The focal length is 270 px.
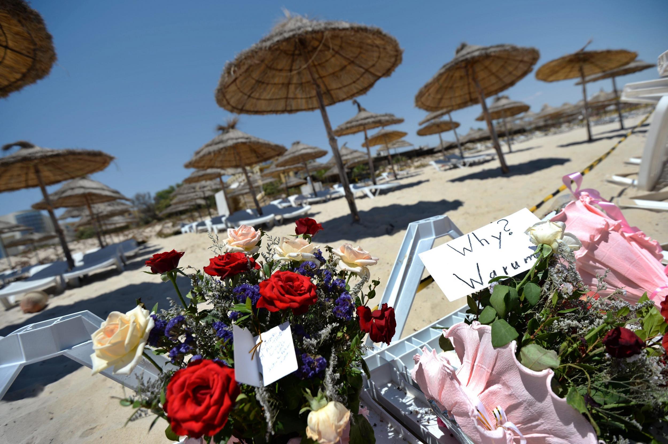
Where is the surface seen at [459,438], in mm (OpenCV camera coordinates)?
(312, 539, 679)

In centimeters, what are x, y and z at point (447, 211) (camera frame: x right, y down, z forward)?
(199, -18, 477)

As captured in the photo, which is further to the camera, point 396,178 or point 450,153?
point 450,153

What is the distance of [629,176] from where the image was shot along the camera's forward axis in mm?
4527

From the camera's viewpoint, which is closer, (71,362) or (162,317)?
(162,317)

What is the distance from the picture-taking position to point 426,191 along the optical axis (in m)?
7.59

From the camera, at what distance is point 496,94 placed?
8195 mm

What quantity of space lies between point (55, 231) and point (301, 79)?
7.07 metres

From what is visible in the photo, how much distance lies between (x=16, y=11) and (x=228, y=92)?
8.14ft

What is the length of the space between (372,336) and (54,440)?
5.52ft

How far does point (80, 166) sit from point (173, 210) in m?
10.3

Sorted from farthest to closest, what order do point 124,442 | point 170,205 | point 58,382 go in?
point 170,205 > point 58,382 > point 124,442

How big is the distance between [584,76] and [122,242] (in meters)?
18.0

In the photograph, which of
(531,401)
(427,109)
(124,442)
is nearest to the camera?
(531,401)

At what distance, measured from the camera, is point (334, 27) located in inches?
152

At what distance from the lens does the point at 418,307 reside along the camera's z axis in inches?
89.6

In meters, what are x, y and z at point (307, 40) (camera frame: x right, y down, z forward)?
(-0.46, -3.08, 4.66)

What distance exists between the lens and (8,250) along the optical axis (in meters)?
15.8

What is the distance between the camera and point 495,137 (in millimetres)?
7277

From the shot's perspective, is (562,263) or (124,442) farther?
(124,442)

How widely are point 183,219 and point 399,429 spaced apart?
2387cm

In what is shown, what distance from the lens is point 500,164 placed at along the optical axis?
33.6 ft

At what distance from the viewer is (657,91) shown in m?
2.51
